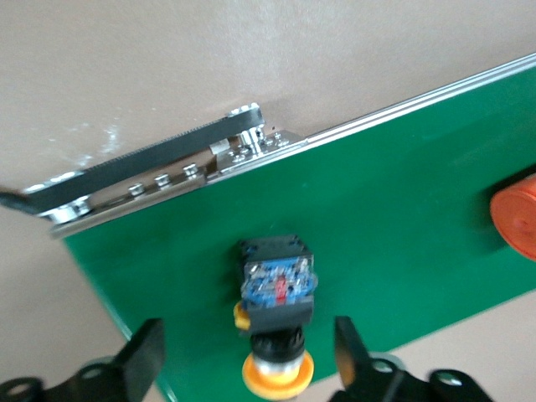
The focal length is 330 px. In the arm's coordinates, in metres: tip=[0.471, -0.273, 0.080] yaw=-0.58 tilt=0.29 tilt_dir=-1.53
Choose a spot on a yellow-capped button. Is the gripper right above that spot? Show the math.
Yellow-capped button: pixel (276, 288)
Spot straight below the gripper: (250, 327)
Gap right in the picture ≈ 0.013 m
Gap up in the picture ≈ 0.023 m
Picture right, in the arm's axes = (cos(yaw), sin(yaw)) = (cos(-0.58), sin(-0.58)) = (0.836, -0.548)
Picture up, in the arm's axes = (-sin(yaw), cos(yaw)) = (0.548, 0.836)
Move = gap right × picture right + gap up × picture up = 0.013 × (0.836, -0.548) + 0.023 × (0.548, 0.836) = (0.023, 0.012) m
Target = tip + move = (0.471, -0.273) + (0.023, 0.012) = (0.494, -0.261) m
Distance to move = √(0.023² + 0.012²) = 0.026 m
Lined up (within 0.02 m)? 0.026 ≥ 0.02, so no
